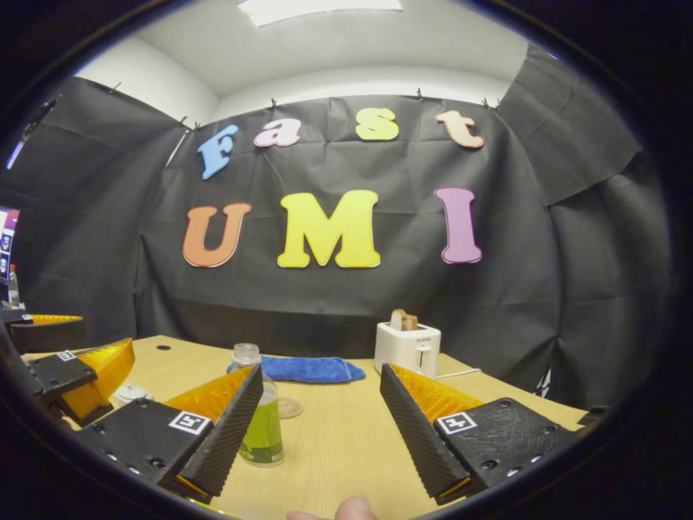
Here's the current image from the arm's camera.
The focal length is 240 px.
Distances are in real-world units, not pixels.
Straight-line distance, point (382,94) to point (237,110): 102.1 centimetres.
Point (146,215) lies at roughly 82.9 centimetres from the camera.
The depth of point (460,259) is 66.7 centimetres.
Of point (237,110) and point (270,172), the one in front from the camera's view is point (270,172).
